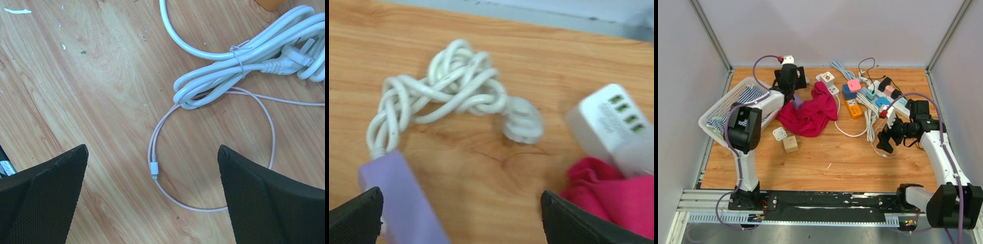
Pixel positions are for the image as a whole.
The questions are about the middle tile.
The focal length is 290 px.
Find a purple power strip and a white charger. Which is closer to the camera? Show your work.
Purple power strip: pixel (420, 242), depth ≈ 19.1 cm
White charger: pixel (608, 118), depth ≈ 24.8 cm
Comparison: 19.1 < 24.8
Answer: purple power strip
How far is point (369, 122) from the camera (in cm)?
26.2
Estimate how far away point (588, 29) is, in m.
0.316
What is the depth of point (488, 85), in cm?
22.7
